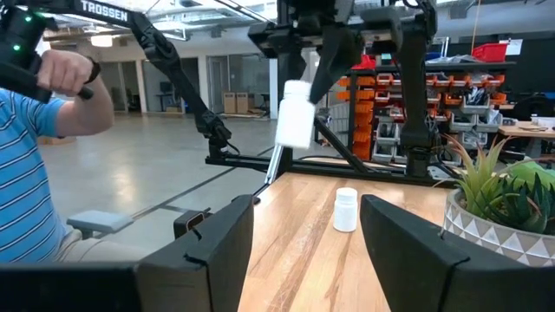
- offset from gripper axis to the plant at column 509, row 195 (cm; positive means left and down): -20.7, 7.0
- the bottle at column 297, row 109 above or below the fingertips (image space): above
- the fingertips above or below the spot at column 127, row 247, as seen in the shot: above
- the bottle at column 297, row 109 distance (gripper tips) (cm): 20.4
